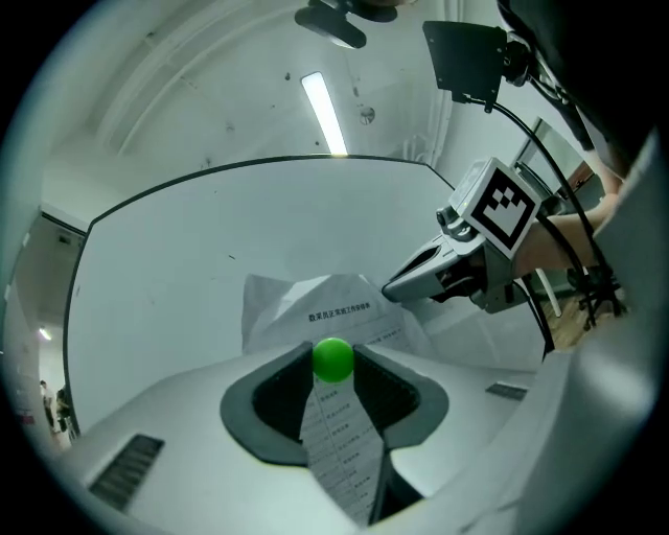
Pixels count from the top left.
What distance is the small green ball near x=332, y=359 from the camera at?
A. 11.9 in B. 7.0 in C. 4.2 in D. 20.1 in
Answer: C.
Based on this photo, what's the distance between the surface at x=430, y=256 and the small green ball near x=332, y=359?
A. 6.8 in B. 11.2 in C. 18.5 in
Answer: A.
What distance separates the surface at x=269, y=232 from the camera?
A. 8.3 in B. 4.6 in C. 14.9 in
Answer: A.
